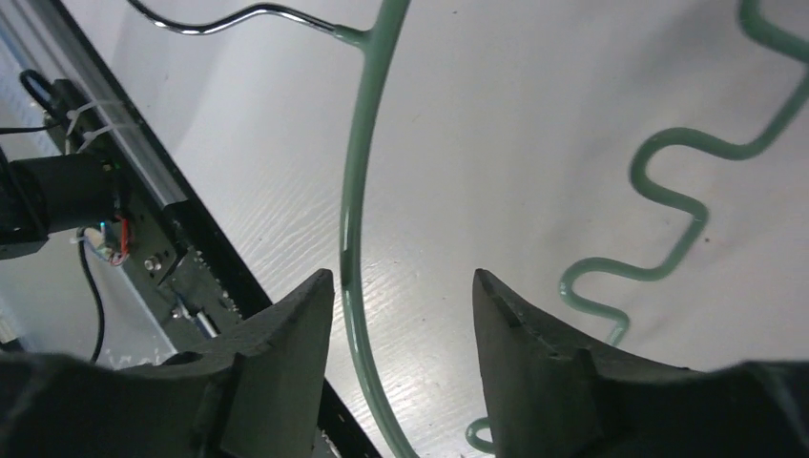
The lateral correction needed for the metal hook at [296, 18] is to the left.
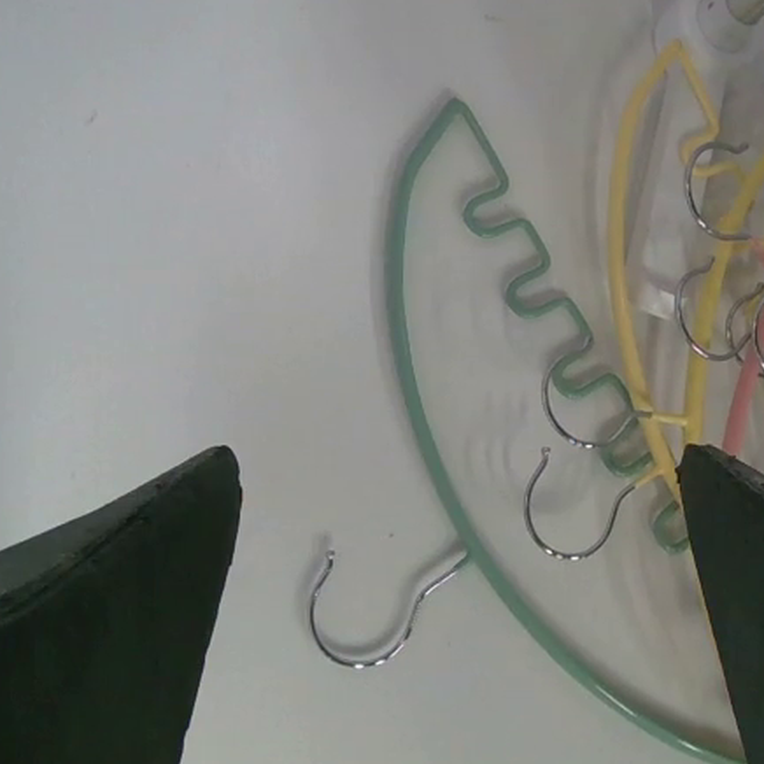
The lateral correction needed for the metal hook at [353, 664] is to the left.
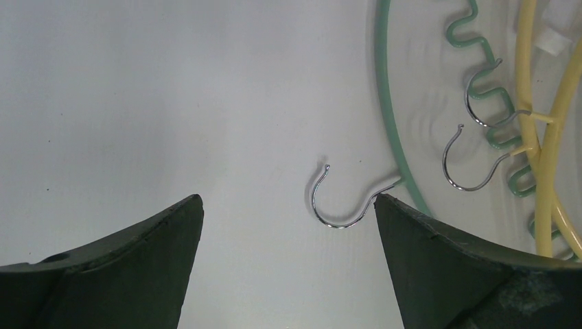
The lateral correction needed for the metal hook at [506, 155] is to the right.
